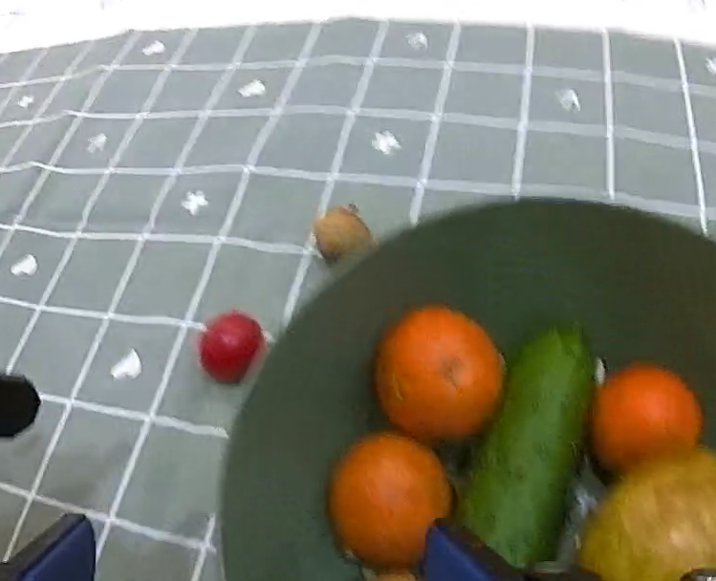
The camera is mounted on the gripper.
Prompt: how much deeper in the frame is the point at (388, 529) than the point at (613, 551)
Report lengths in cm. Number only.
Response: 3.2

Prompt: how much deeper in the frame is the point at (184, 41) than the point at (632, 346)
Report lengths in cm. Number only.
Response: 22.5

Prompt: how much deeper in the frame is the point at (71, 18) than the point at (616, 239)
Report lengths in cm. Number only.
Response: 30.6

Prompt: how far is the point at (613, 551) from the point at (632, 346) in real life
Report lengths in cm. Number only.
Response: 8.5

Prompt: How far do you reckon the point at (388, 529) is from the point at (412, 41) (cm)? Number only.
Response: 30.8

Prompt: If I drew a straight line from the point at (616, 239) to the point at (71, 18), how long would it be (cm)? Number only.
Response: 49.4

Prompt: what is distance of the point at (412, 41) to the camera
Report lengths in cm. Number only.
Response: 42.6

